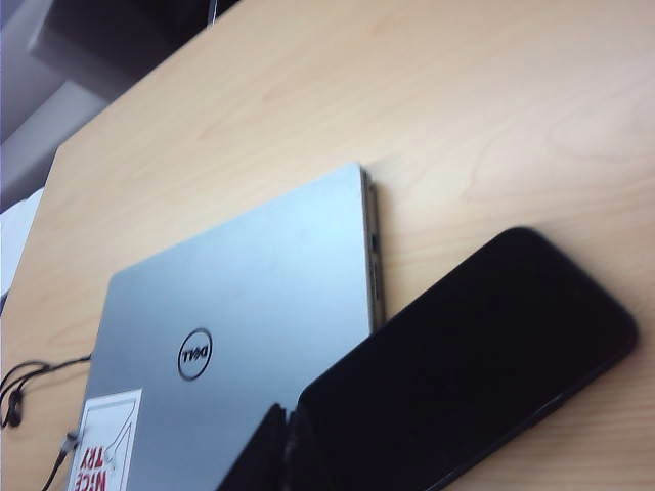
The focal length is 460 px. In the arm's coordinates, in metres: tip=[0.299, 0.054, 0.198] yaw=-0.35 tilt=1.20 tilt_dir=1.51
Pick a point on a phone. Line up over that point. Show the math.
Phone: pixel (517, 329)
Spot straight below the gripper: (534, 489)
Gap right in the image ≈ 0.009 m (measured parallel to the ground, though from here the point appears left of the landing spot)
Gap up in the image ≈ 0.067 m
Image right, in the arm's axes = (cos(yaw), sin(yaw)) = (cos(-0.35), sin(-0.35)) = (0.939, -0.343)
Image up, in the arm's axes = (-sin(yaw), cos(yaw)) = (0.343, 0.939)
Move = gap right × image right + gap up × image up = 0.009 × (0.939, -0.343) + 0.067 × (0.343, 0.939) = (0.031, 0.060) m
New position = tip + move = (0.299, 0.054) + (0.031, 0.060) = (0.330, 0.114) m
Length of the move = √(0.031² + 0.060²) = 0.068 m
Lined up already (within 0.02 m)? 0.068 ≥ 0.02, so no
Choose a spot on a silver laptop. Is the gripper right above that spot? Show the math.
Silver laptop: pixel (219, 326)
Spot straight below the gripper: (534, 489)
Gap right in the image ≈ -0.204 m
Gap up in the image ≈ 0.112 m
Image right, in the arm's axes = (cos(yaw), sin(yaw)) = (cos(-0.35), sin(-0.35)) = (0.939, -0.343)
Image up, in the arm's axes = (-sin(yaw), cos(yaw)) = (0.343, 0.939)
Move = gap right × image right + gap up × image up = -0.204 × (0.939, -0.343) + 0.112 × (0.343, 0.939) = (-0.153, 0.175) m
New position = tip + move = (0.299, 0.054) + (-0.153, 0.175) = (0.146, 0.229) m
Length of the move = √((-0.153)² + 0.175²) = 0.232 m
Lined up (within 0.02 m)? 0.232 ≥ 0.02, so no
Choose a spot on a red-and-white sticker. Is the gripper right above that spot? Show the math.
Red-and-white sticker: pixel (103, 454)
Spot straight below the gripper: (534, 489)
Gap right in the image ≈ -0.333 m
Gap up in the image ≈ 0.032 m
Image right, in the arm's axes = (cos(yaw), sin(yaw)) = (cos(-0.35), sin(-0.35)) = (0.939, -0.343)
Image up, in the arm's axes = (-sin(yaw), cos(yaw)) = (0.343, 0.939)
Move = gap right × image right + gap up × image up = -0.333 × (0.939, -0.343) + 0.032 × (0.343, 0.939) = (-0.302, 0.144) m
New position = tip + move = (0.299, 0.054) + (-0.302, 0.144) = (-0.003, 0.198) m
Length of the move = √((-0.302)² + 0.144²) = 0.335 m
Lined up (within 0.02 m)? 0.335 ≥ 0.02, so no
